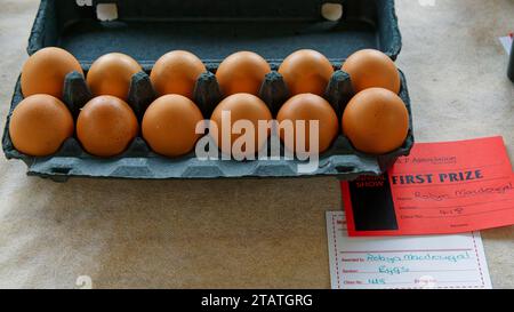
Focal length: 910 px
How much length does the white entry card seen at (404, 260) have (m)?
roughly 0.107 meters
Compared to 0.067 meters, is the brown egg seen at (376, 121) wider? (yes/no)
no
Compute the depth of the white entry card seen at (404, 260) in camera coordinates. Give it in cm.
roughly 61.7 centimeters
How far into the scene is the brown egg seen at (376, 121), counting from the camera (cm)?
roughly 59.6 centimeters
